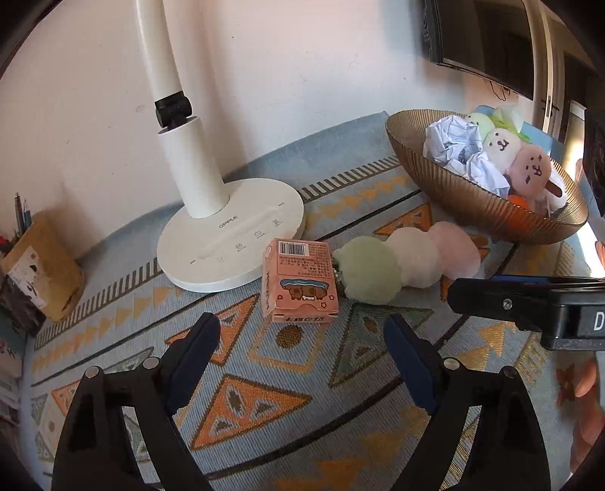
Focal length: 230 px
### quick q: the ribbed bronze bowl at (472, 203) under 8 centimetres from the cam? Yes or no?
no

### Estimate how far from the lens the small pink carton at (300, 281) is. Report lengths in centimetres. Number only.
14.1

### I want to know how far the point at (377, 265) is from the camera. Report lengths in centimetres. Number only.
14.4

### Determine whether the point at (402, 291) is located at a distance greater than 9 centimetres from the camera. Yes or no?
yes

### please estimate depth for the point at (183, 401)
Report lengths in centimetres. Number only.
6.3

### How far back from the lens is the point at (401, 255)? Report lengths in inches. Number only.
5.8

